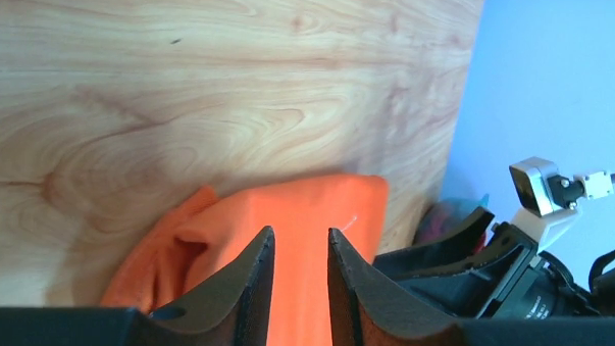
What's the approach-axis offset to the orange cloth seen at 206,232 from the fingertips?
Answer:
0.6 centimeters
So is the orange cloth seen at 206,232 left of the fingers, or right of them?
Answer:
Left
